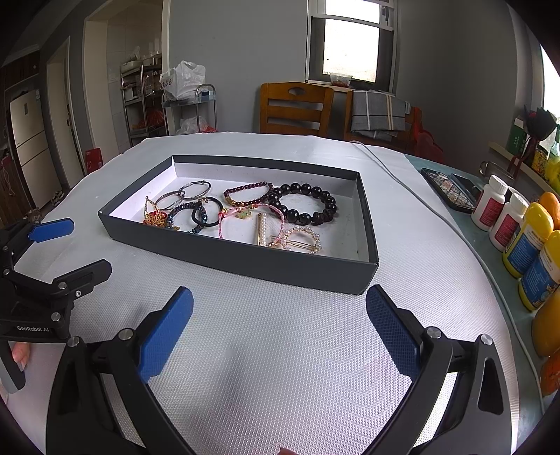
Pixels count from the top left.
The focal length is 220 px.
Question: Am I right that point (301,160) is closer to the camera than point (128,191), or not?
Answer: no

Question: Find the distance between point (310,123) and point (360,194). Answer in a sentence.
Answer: A straight line from point (310,123) to point (360,194) would be 1.016 meters long.

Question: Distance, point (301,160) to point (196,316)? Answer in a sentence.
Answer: A string stretched from point (301,160) to point (196,316) would measure 0.333 meters.

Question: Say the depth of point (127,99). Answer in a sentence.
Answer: Point (127,99) has a depth from the camera of 1.650 meters.

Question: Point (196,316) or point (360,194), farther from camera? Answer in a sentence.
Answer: Out of point (196,316) and point (360,194), the one further from the camera is point (360,194).

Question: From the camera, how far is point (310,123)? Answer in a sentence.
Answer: Along the camera's viewing axis, point (310,123) is 1.088 meters out.

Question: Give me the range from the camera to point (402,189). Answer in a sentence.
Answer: The distance between the lens and point (402,189) is 0.326 meters.

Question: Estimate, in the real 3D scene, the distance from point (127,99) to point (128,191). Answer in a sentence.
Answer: The vector from point (127,99) to point (128,191) has a length of 2.510 meters.

